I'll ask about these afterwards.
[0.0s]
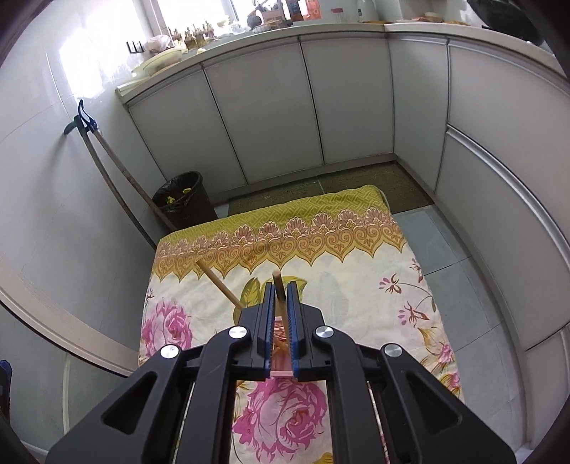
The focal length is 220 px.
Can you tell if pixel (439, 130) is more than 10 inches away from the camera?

Yes.

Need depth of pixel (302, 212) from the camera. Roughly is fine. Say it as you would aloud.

Twenty inches.

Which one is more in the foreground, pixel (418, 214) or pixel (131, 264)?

Pixel (131, 264).

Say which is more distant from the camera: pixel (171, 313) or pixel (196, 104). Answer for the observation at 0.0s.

Pixel (196, 104).

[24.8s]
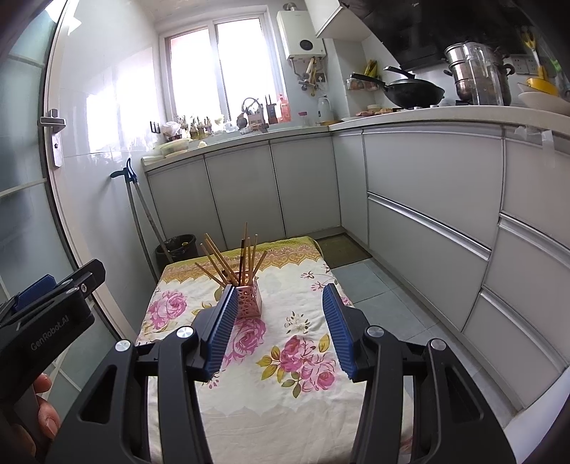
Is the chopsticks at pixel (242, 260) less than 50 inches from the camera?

Yes.

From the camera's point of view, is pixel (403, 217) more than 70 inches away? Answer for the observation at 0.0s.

No.

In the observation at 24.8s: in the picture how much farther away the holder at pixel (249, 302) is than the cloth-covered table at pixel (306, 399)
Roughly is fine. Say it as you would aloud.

Eight inches.

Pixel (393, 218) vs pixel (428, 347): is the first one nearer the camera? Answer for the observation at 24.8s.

No.

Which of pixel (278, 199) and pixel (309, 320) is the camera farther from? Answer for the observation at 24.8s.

Pixel (278, 199).

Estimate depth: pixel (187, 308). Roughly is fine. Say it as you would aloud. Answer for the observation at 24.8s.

Twenty-three inches.

